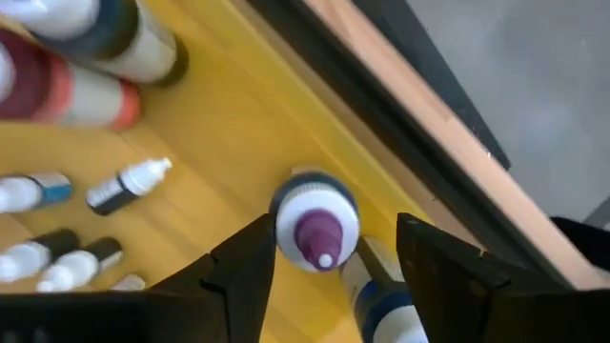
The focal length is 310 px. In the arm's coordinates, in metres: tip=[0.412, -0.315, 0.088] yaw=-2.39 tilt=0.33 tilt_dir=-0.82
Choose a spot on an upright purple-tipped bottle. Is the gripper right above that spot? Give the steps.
Upright purple-tipped bottle: pixel (316, 227)
Where the gripper would land: (337, 225)
Offset right in the picture ≈ -0.008 m
Offset up in the picture ≈ 0.002 m
Picture right, in the arm's axes = (cos(yaw), sin(yaw)) = (cos(-2.39), sin(-2.39)) = (-0.731, -0.683)
Picture up, in the arm's axes = (-sin(yaw), cos(yaw)) = (0.683, -0.731)
Move = offset right × picture right + offset up × picture up = -0.008 × (-0.731, -0.683) + 0.002 × (0.683, -0.731) = (0.007, 0.004) m
Goal = tip + move = (0.412, -0.315) + (0.007, 0.004) = (0.419, -0.311) m
Distance to move = √(0.007² + 0.004²) = 0.008 m
Lined up (within 0.02 m)? 0.008 < 0.02, so yes
